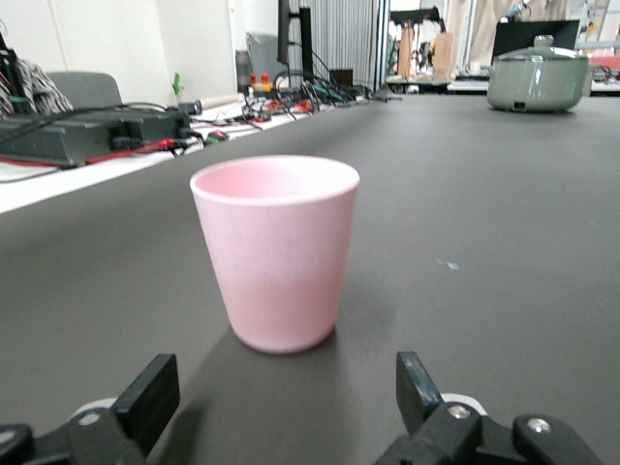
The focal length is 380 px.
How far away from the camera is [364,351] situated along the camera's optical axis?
18.7 cm

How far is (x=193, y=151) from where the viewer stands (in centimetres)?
63.6

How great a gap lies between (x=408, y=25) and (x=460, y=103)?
2099 millimetres

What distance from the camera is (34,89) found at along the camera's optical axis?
1.433 meters

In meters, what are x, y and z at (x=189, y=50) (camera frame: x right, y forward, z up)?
(-0.883, 2.660, 1.325)

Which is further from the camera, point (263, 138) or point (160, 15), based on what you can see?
point (160, 15)

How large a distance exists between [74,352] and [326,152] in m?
0.486

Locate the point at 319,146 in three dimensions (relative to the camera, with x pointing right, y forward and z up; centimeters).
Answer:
(1.0, 65.3, 15.6)

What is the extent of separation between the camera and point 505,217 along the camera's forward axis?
34.4cm

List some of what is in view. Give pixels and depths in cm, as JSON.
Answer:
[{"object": "cup", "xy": [278, 251], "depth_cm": 15.3}]

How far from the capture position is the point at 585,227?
32.0cm

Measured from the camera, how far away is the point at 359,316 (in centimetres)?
21.2

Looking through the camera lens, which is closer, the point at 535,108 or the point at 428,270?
the point at 428,270

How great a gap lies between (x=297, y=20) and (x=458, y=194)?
1248 millimetres

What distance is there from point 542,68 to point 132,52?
2477 mm

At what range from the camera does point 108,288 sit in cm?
24.2

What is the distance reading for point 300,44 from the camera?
4.605ft

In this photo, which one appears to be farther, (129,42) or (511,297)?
(129,42)
